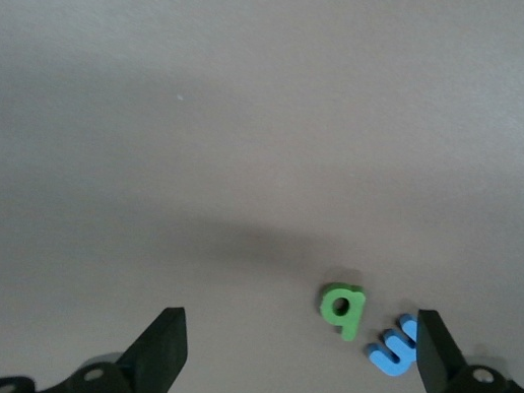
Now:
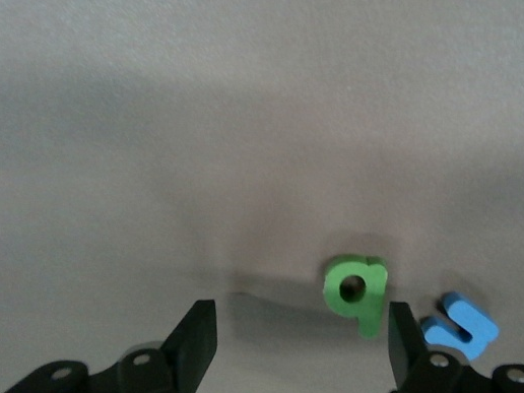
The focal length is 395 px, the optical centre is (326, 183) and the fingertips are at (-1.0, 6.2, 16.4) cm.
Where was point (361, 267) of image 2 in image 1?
[347, 294]
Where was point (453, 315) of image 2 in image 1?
[406, 330]
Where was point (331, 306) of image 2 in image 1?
[325, 317]
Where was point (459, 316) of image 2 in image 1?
[409, 330]
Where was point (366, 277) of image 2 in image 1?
[350, 299]
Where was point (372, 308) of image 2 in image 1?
[352, 320]
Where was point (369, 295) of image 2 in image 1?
[351, 311]
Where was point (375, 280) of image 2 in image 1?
[356, 302]
